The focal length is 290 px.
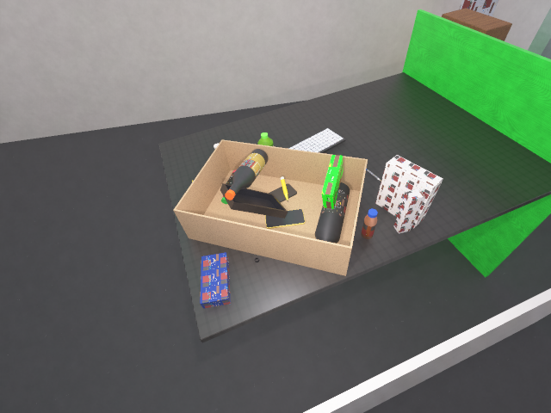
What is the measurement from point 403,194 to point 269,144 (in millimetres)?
595

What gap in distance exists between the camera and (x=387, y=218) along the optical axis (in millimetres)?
1109

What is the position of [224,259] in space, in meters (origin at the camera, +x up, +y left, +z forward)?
(-0.182, 0.176, 1.004)

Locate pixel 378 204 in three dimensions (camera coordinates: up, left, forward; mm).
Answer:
(8, -405, 1150)

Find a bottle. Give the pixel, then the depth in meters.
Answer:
[369, 224], 0.990 meters

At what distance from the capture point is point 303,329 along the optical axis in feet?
5.419

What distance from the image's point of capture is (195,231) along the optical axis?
1.068 m

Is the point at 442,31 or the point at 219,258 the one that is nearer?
the point at 219,258

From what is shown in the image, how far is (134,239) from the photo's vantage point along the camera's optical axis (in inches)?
85.48

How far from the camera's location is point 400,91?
168.0 cm

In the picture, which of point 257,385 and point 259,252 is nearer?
point 259,252

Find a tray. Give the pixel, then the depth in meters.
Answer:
[255,200], 1.131 meters

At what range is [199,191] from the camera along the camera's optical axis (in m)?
1.127

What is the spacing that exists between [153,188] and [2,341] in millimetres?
1361

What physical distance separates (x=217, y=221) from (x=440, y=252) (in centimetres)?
158.7

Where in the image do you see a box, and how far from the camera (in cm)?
[332,181], 99.7 cm

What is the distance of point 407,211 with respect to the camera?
3.155 feet

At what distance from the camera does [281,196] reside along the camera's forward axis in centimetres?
121.1

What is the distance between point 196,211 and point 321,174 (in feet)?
1.715
